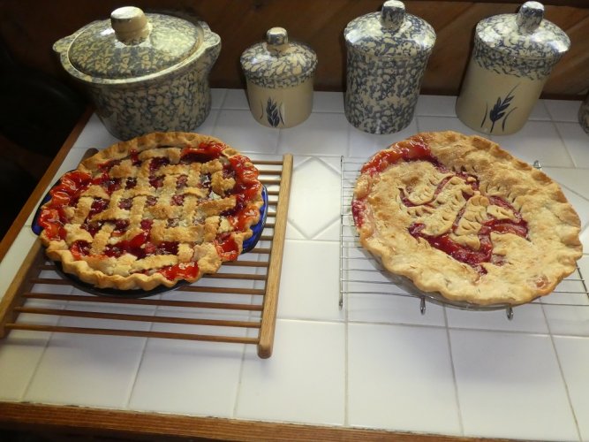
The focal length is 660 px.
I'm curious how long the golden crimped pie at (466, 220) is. 28.8 cm
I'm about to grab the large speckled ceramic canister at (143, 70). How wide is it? 21.8 cm
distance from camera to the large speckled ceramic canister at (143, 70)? 87.4 cm
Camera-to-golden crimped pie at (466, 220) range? 82.1 cm
